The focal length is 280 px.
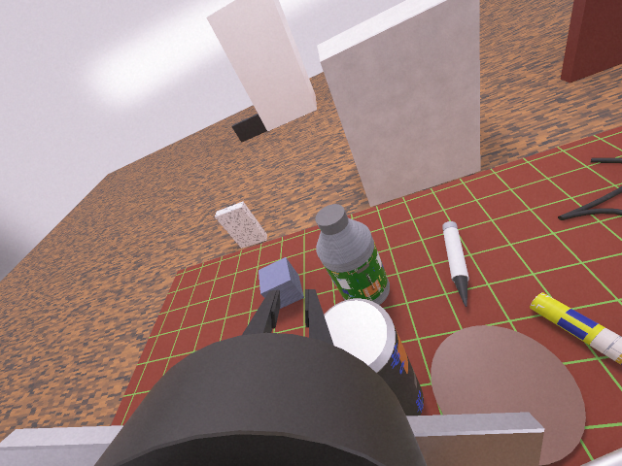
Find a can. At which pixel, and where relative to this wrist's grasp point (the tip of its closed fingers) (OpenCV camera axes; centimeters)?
[376, 348], offset (4.9, 2.8, -0.4)

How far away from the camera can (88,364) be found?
5.318ft

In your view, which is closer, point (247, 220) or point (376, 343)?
point (376, 343)

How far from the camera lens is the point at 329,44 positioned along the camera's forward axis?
1.232 metres

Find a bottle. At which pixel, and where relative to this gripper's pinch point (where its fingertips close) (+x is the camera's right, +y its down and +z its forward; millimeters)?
[350,256], offset (49, -15, 105)

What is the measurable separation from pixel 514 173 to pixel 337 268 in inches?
11.74

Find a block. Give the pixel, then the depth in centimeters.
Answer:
(282,282), 35.4 centimeters

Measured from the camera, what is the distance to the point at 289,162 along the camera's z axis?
241.4 centimetres

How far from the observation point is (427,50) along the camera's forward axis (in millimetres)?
1071

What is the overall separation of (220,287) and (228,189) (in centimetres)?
220.0

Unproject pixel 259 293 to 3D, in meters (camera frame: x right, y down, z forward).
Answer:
(-0.078, 0.092, 0.418)

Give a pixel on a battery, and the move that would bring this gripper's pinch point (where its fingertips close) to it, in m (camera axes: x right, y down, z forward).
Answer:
[579,326], offset (0.229, 0.038, 0.060)

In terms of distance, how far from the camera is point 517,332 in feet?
0.819

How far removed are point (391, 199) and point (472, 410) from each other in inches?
55.19

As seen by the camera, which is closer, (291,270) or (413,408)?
(413,408)

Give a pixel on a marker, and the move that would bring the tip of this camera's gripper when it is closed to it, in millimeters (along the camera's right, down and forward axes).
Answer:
[456,259], offset (173, -8, 145)

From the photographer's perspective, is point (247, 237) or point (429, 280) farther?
point (247, 237)

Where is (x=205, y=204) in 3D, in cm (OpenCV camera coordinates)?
(-95.5, -26.0, 250.8)

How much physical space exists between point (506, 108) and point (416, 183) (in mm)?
858

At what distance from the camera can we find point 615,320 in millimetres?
231

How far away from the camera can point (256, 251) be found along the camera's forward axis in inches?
19.35

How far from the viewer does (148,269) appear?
2111 mm

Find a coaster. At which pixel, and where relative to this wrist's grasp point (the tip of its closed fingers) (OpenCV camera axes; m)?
(509,383), offset (0.174, 0.086, 0.063)
